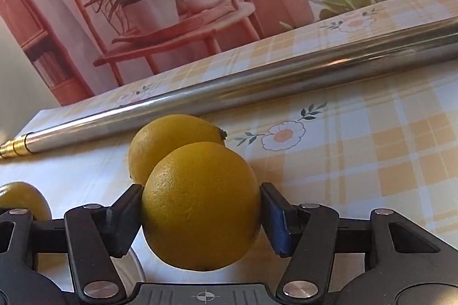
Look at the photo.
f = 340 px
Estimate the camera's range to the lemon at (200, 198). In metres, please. approx. 0.116 m
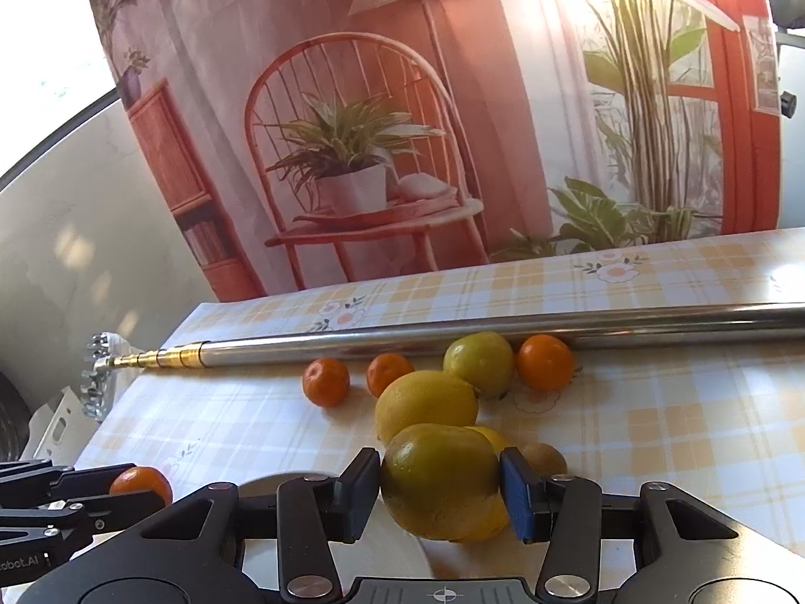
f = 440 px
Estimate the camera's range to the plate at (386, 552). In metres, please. approx. 0.204 m
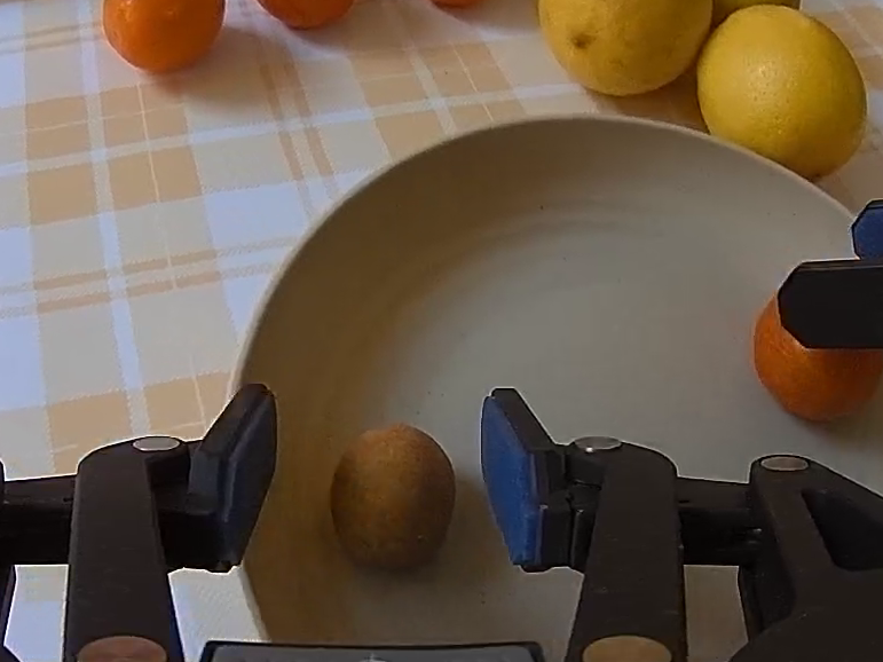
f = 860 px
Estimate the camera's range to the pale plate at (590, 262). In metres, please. approx. 0.225 m
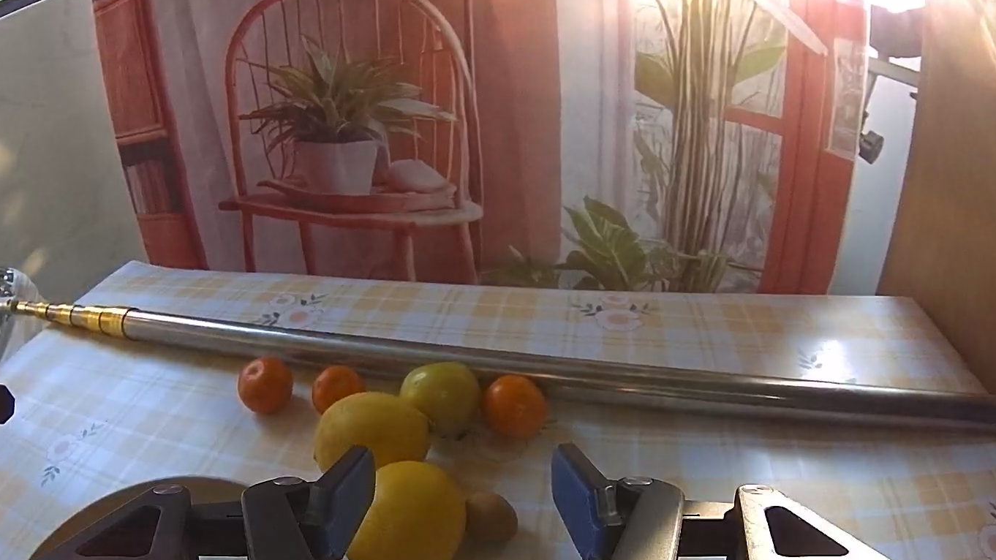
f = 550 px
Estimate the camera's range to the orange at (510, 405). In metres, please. approx. 0.306 m
